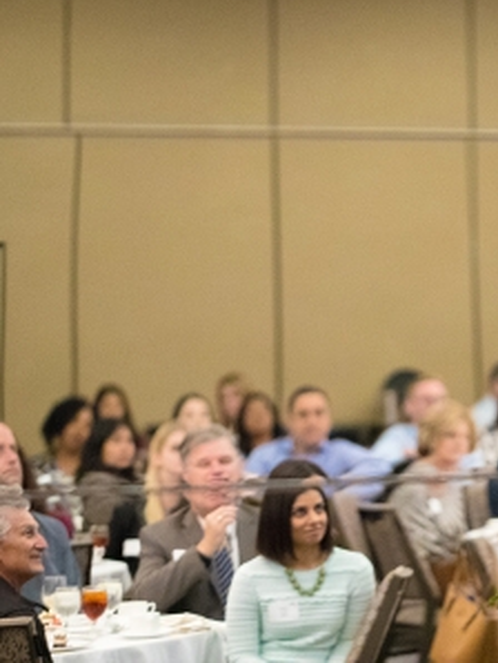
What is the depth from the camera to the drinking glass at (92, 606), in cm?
603.3
